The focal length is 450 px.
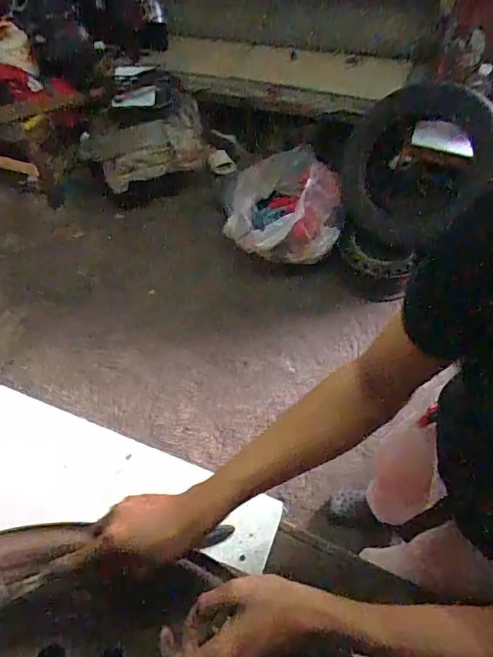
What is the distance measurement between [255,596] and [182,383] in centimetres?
115.9

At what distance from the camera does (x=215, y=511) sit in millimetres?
442

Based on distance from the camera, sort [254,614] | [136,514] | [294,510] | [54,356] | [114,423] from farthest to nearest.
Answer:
[54,356], [114,423], [294,510], [136,514], [254,614]

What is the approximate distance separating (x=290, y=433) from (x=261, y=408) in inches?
41.84

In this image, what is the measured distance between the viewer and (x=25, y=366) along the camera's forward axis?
141.6 centimetres

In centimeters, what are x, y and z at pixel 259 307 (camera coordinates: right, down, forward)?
(5.0, -8.0, 174.1)

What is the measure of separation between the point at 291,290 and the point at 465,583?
1.190 meters

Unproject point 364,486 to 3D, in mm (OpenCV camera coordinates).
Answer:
(185, 247, 701)

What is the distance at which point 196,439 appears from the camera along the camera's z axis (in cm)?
141.4

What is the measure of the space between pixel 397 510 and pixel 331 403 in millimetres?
327

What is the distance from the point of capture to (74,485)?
0.697m

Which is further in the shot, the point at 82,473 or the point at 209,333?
the point at 209,333

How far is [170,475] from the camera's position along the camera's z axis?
706 millimetres

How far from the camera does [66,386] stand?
4.601ft

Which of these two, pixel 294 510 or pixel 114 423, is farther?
pixel 114 423

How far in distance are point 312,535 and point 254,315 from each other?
1129mm

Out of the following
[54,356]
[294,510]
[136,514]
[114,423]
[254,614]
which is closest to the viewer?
[254,614]

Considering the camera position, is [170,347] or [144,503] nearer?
[144,503]

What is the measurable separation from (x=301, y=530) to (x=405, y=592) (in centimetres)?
16.3

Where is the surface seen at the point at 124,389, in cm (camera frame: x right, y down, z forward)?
(-40.0, 19.9, 146.5)

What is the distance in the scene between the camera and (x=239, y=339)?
1.705 m

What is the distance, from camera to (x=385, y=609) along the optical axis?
1.312 ft

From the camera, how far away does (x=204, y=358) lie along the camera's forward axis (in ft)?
5.276
